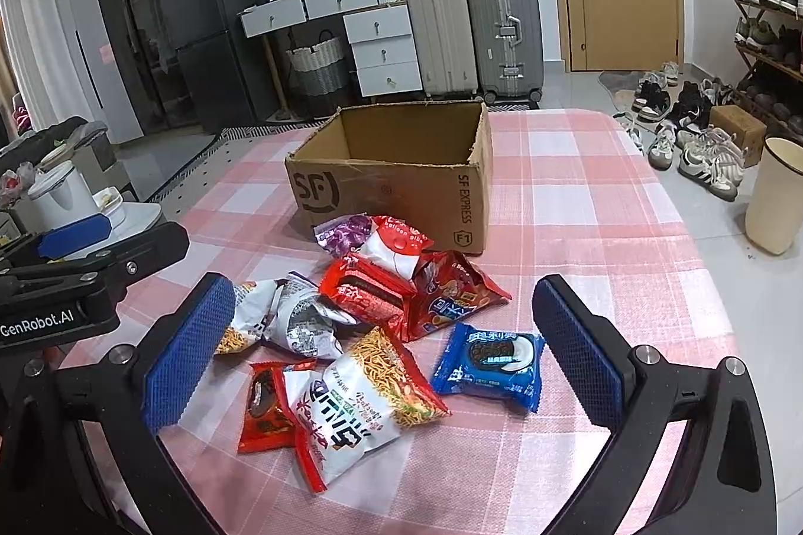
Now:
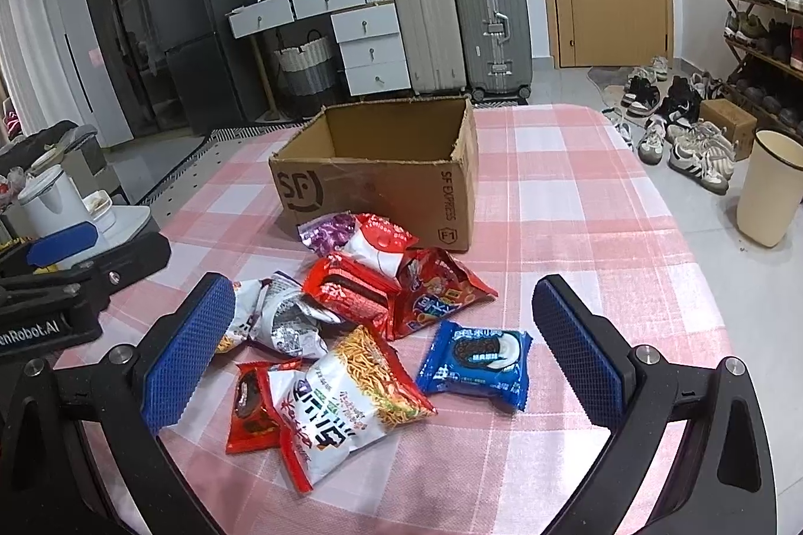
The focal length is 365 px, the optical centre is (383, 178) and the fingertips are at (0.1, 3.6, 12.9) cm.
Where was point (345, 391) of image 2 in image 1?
[361, 391]
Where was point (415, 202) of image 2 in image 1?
[432, 205]
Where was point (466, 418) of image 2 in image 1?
[479, 419]
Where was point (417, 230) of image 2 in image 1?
[432, 232]
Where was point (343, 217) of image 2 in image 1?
[359, 219]
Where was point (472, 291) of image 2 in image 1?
[487, 294]
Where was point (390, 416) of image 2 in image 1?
[406, 417]
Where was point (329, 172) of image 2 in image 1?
[345, 174]
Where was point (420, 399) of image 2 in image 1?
[434, 400]
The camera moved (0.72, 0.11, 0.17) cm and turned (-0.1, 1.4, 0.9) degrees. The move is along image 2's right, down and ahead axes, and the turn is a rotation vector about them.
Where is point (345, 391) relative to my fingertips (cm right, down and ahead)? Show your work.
In image 1: (361, 391)
Lens distortion: too large to triangulate
Estimated depth ≈ 19.0 cm
Right of the camera ≈ -2.3 cm
Down from the camera ≈ 12.7 cm
From the fingertips = (right, down, depth) − fingertips = (-2.3, 12.7, 19.0) − (0.1, 3.6, 12.9) = (-2.4, 9.1, 6.1) cm
Would the fingertips close on that exact spot? no
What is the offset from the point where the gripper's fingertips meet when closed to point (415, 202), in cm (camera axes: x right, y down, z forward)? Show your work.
In image 1: (432, 205)
Lens distortion: small
With the camera's turn undone = (432, 205) rotated by (0.1, -1.4, -0.9) degrees = (423, 204)
Shift in x = 423 − 415 = 8 px, too small to triangulate
Estimated depth ≈ 32.3 cm
Right of the camera = (x − centre x) × depth ÷ focal length = (415 − 383) × 32.3 ÷ 365 = 2.8 cm
Down from the camera = (y − centre y) × depth ÷ focal length = (202 − 178) × 32.3 ÷ 365 = 2.1 cm
From the fingertips = (right, down, depth) − fingertips = (2.8, 2.1, 32.3) − (0.1, 3.6, 12.9) = (2.7, -1.5, 19.4) cm
Would the fingertips close on that exact spot? no
